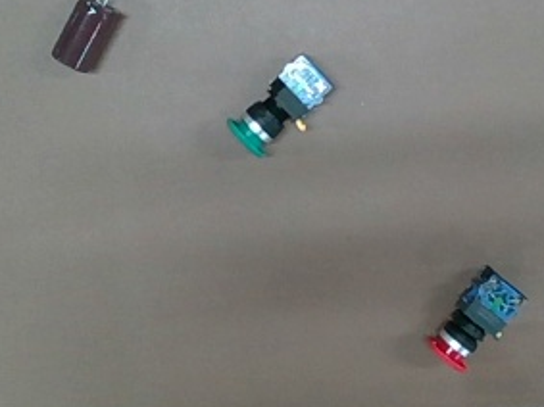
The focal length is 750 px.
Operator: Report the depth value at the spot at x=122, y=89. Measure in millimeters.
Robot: 568 millimeters
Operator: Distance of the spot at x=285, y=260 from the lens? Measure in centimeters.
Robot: 58.8 centimeters
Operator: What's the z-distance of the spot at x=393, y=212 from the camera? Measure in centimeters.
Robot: 57.4 centimeters
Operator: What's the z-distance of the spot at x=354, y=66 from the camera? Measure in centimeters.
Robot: 55.3 centimeters
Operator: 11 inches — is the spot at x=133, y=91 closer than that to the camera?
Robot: No
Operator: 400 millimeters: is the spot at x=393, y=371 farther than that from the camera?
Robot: Yes
